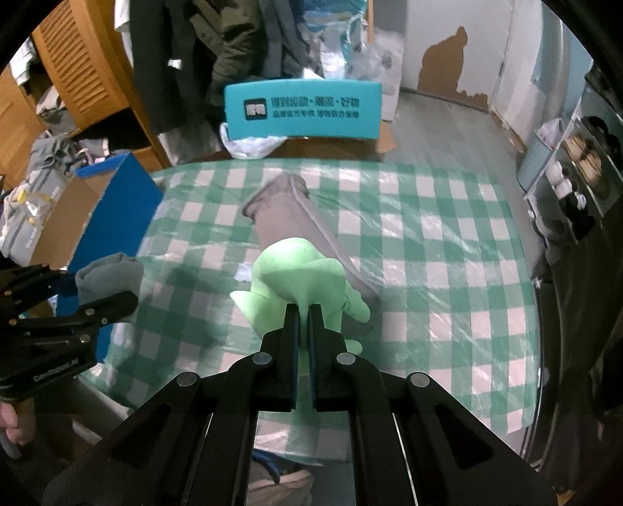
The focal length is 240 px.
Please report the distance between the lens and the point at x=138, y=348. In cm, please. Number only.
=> 24.3
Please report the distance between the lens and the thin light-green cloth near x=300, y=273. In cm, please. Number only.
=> 12.7
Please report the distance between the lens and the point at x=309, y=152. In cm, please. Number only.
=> 54.4
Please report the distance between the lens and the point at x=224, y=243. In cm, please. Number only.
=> 32.1
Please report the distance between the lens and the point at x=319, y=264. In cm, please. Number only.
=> 13.0
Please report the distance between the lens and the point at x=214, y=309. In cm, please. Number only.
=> 27.9
